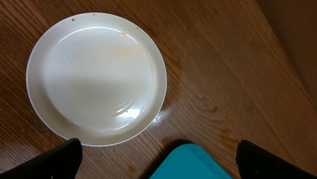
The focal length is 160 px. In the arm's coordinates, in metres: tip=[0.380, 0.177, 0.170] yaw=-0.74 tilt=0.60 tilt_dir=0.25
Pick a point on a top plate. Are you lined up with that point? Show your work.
Top plate: at (96, 77)
Spot straight below the gripper: (120, 114)
Offset right in the image ≈ -0.037 m
Offset up in the image ≈ 0.057 m
Image right, in the arm's axes = (cos(yaw), sin(yaw)) = (cos(-0.74), sin(-0.74)) = (0.738, -0.674)
Image up, in the arm's axes = (-sin(yaw), cos(yaw)) = (0.674, 0.738)
Move = offset right * image right + offset up * image up = -0.037 * (0.738, -0.674) + 0.057 * (0.674, 0.738) = (0.011, 0.067) m
Goal = tip + move = (0.380, 0.177) + (0.011, 0.067) = (0.391, 0.244) m
Length of the move = sqrt(0.011^2 + 0.067^2) = 0.068 m
Lined up (within 0.02 m)? 0.068 >= 0.02, so no
